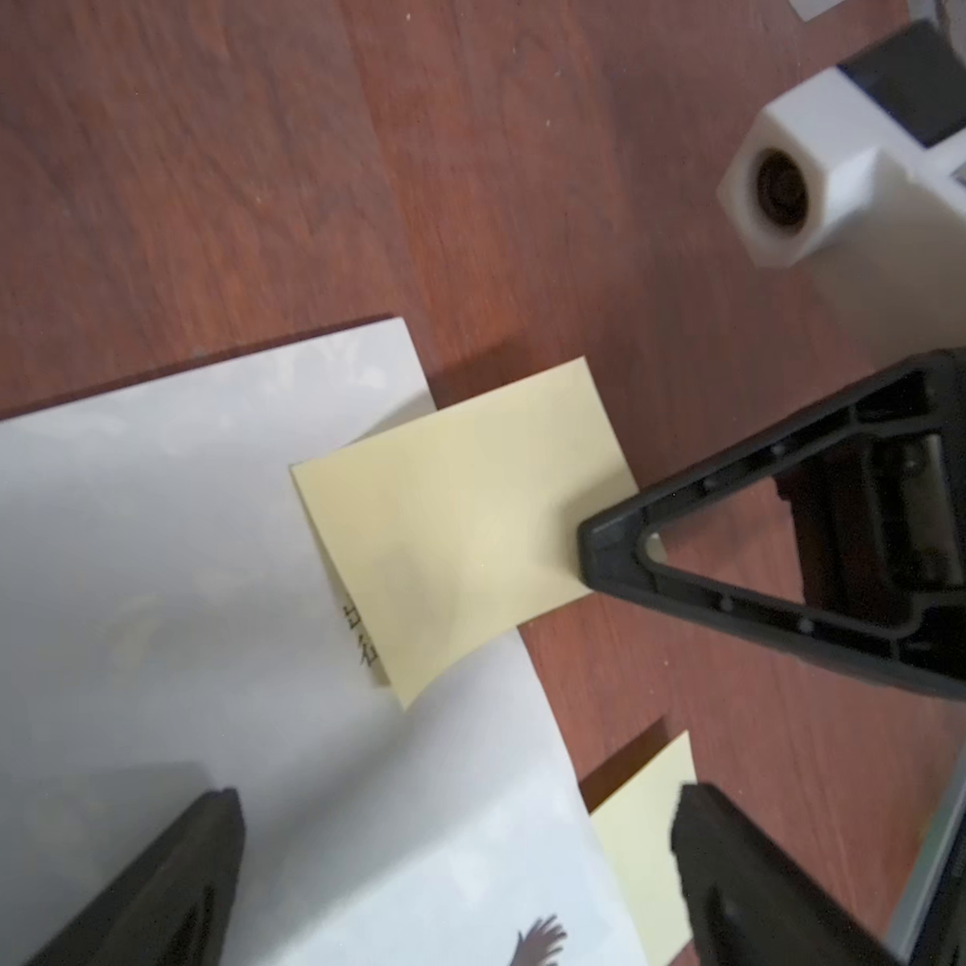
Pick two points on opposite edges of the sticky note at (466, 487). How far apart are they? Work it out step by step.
Physical size ≈ 5.5 cm
Endpoints: (435, 413), (523, 623)
Size in pixels = √((523 − 435)² + (623 − 413)²) = 228 px
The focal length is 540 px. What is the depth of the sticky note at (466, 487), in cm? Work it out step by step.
Depth = focal length × physical size ÷ size in pixels = 540 × 5.5 ÷ 228 = 13.0 cm
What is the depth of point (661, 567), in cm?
13.2
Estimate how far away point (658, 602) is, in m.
0.133
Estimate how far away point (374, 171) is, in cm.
12.8
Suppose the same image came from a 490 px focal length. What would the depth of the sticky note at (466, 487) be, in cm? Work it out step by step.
Depth = focal length × physical size ÷ size in pixels = 490 × 5.5 ÷ 228 = 11.8 cm
